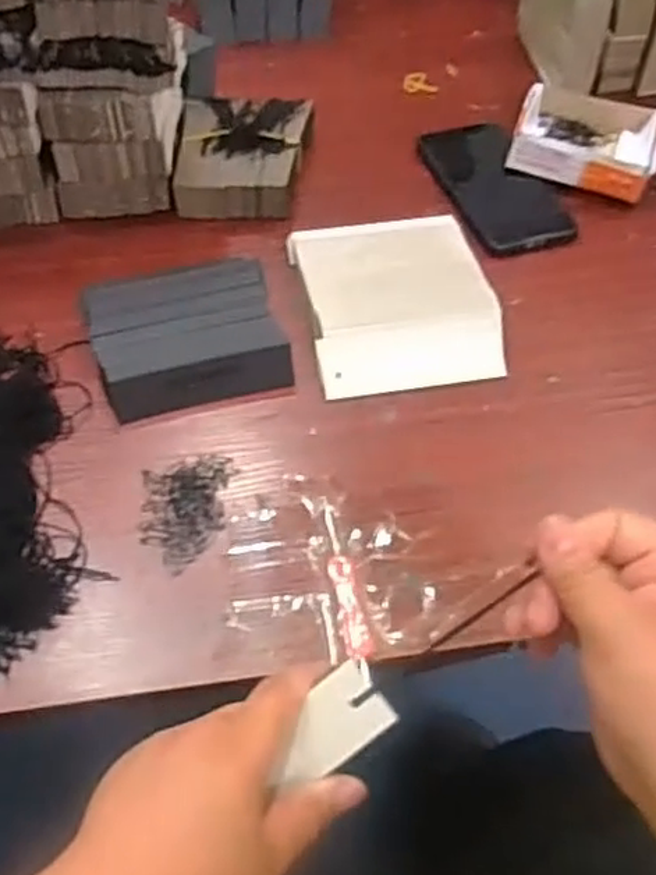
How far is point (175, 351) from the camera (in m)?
0.620
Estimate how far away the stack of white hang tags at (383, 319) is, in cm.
64.6
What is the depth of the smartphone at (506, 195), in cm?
74.0
